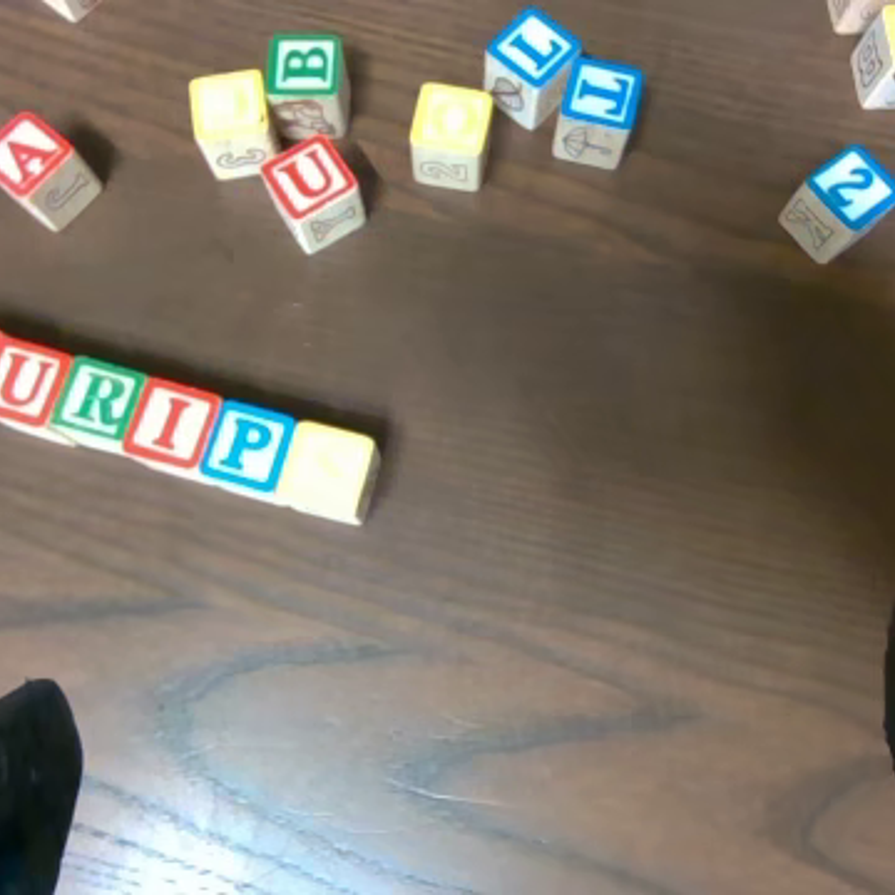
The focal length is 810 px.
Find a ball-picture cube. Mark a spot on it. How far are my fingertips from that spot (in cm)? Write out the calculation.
Where the fingertips would meet: at (462, 740), depth ≈ 9.5 cm
Ball-picture cube: at (597, 120), depth ≈ 32.6 cm
Ahead = object depth − fingertip depth = 32.6 − 9.5 = 23.1 cm
Right of the fingertips ≈ 5.4 cm
Down from the fingertips ≈ -16.6 cm
Distance = √(ahead² + right² + down²) = √(23.1² + 5.4² + (-16.6)²) = 29.0 cm
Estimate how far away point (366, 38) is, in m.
0.370
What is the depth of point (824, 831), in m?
0.294
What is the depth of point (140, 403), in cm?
29.7
